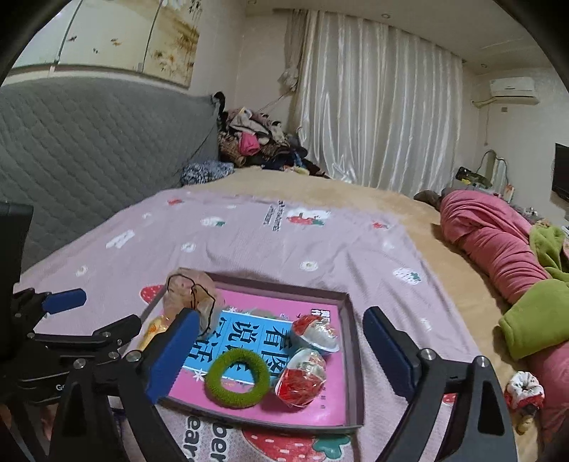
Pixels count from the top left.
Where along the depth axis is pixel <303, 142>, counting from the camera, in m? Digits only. 2.23
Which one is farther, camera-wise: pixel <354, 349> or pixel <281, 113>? pixel <281, 113>
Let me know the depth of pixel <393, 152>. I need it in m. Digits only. 2.18
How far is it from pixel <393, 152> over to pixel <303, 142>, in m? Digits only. 1.09
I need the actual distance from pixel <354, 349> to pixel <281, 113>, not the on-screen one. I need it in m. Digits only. 2.60
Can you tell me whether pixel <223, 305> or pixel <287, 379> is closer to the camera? pixel <287, 379>
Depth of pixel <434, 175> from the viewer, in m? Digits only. 2.24
